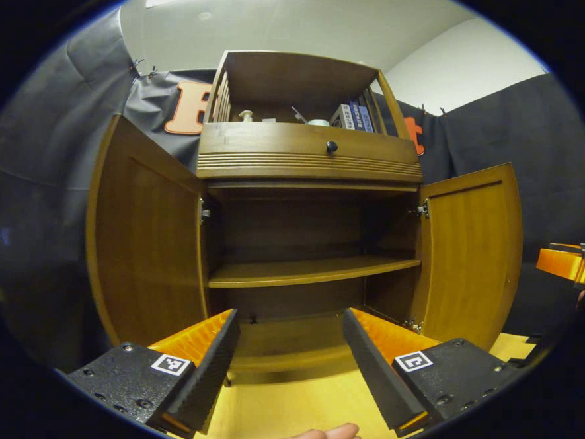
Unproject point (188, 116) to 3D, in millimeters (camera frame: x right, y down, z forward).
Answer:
(-415, -468, 681)

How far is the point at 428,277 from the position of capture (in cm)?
44.7

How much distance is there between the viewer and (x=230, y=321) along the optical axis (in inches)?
4.72

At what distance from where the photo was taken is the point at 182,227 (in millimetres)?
291

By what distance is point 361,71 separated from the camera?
591 millimetres

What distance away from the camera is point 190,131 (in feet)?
2.25

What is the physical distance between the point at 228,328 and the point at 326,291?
0.71 metres

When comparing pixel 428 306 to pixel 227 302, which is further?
pixel 227 302

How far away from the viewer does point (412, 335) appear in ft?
0.28

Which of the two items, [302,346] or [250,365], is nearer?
[250,365]

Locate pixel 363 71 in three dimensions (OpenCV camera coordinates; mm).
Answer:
(279, -645, 586)

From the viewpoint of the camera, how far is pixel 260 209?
71.9cm

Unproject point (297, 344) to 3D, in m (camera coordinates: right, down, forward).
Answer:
(0.016, 0.423, 0.531)

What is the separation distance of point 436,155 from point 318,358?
4.115 ft

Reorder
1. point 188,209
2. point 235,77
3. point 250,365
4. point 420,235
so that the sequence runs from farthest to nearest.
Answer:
1. point 235,77
2. point 420,235
3. point 250,365
4. point 188,209

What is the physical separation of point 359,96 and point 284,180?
676 millimetres

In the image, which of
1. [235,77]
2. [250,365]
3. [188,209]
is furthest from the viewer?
[235,77]

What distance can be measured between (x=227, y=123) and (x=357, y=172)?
309mm

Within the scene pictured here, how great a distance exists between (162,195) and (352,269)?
41.1cm

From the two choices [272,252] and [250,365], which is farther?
[272,252]

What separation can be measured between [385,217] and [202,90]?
93.8cm

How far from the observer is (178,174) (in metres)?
0.27

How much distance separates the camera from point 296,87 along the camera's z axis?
0.69 meters
